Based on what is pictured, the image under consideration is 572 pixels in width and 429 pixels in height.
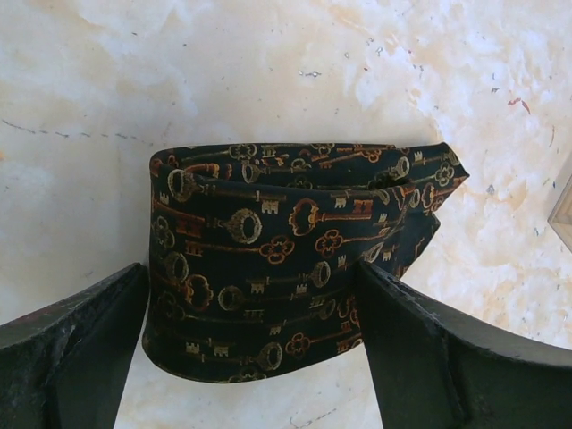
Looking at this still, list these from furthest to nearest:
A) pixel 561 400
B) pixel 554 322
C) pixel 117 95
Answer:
1. pixel 554 322
2. pixel 117 95
3. pixel 561 400

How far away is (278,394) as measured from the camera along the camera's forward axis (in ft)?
0.613

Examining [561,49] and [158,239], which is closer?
[158,239]

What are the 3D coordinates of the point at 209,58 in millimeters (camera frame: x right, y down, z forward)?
(-30, -61, 150)

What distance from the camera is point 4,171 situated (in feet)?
0.400

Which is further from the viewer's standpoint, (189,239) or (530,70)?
(530,70)

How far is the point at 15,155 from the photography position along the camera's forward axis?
12.3 centimetres

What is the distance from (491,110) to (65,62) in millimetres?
219

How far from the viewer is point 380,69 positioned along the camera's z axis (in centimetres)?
18.9

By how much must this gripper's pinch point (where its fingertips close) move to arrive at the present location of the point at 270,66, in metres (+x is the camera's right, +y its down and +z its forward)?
(0.008, -0.083, 0.014)

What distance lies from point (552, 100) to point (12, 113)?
11.62 inches

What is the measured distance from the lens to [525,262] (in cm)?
26.6

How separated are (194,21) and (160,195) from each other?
0.245 ft

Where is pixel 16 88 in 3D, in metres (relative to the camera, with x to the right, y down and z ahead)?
(-0.089, -0.042, 0.121)

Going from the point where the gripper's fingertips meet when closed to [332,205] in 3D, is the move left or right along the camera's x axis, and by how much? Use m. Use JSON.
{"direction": "right", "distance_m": 0.029}

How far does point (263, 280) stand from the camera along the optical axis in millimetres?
121

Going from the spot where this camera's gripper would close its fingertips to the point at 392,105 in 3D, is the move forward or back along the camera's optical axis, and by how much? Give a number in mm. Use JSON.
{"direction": "forward", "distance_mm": 47}

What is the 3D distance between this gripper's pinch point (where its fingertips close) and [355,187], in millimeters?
60

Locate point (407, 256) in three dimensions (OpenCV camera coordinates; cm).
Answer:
(5.9, 2.1, 19.3)

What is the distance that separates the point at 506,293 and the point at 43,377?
27.0 cm

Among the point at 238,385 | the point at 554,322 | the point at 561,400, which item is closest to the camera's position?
the point at 561,400

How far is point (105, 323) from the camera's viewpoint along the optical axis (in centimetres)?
10.4

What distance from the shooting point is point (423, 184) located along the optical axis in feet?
0.618

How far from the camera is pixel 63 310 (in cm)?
9.1

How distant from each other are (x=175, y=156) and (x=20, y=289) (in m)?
0.072

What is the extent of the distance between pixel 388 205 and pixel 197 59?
9.1 centimetres
